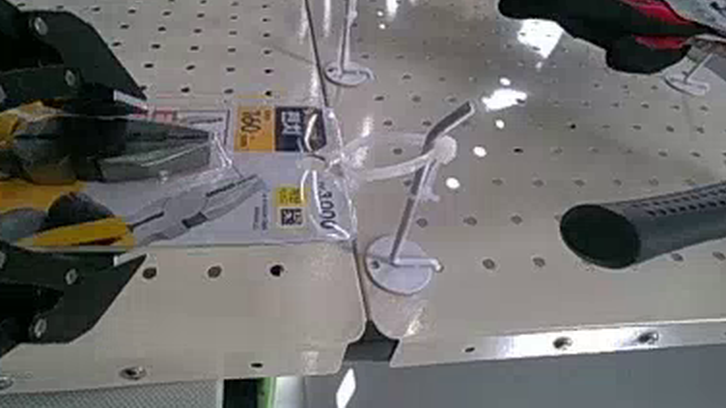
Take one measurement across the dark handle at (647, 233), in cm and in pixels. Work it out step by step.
Actual span ~ 1.6 cm
Endpoints: (642, 201), (651, 258)
Span in the image = sqrt((651 - 642)**2 + (258 - 201)**2) = 58 px
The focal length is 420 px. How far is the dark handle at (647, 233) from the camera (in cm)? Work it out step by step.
Distance = focal length * actual span / span in the image = 420 * 1.6 / 58 = 11.6 cm
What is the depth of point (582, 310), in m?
0.204
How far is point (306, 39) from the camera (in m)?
0.361
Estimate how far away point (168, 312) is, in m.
0.178
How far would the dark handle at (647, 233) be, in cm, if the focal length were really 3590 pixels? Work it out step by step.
Distance = focal length * actual span / span in the image = 3590 * 1.6 / 58 = 99.0 cm
